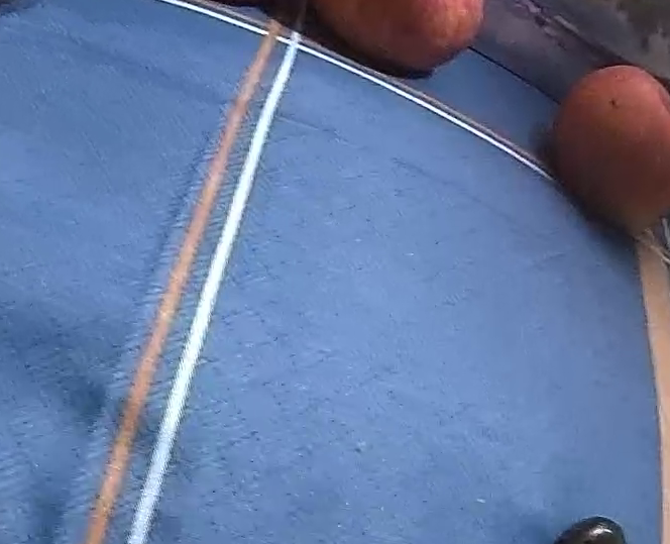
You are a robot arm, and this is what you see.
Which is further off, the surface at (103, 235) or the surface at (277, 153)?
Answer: surface at (277, 153)
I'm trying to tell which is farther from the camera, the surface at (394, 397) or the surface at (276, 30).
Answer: surface at (276, 30)
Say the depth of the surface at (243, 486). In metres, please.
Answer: 0.146
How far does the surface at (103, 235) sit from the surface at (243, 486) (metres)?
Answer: 0.081
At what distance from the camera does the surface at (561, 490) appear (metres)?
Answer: 0.193
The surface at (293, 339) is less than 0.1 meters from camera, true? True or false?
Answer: false
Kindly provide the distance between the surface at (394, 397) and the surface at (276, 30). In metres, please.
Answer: 0.167
